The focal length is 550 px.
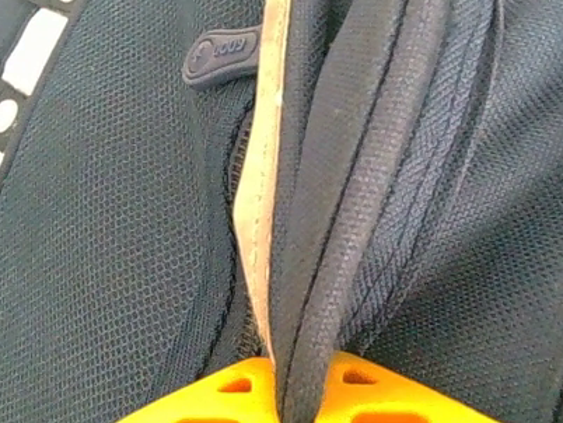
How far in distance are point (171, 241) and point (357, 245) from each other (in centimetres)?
4.9

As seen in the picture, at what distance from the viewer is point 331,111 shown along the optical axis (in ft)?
0.258

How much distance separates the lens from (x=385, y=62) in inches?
2.91

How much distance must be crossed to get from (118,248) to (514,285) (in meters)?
0.075

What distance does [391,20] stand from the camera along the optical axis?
0.243ft

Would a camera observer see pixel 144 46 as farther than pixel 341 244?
Yes

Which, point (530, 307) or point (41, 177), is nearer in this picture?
point (530, 307)

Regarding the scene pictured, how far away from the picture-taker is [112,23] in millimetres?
118

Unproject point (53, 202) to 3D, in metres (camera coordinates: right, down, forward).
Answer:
(-0.049, -0.002, 0.119)

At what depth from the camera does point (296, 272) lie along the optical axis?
76 millimetres

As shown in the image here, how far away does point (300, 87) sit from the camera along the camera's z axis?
8.9cm

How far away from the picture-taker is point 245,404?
0.245 feet

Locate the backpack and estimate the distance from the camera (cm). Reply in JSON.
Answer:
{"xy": [100, 213], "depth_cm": 11.4}

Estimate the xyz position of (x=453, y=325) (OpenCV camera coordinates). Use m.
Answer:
(0.029, 0.019, 0.094)

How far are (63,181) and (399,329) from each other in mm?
76

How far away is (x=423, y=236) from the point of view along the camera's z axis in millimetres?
91
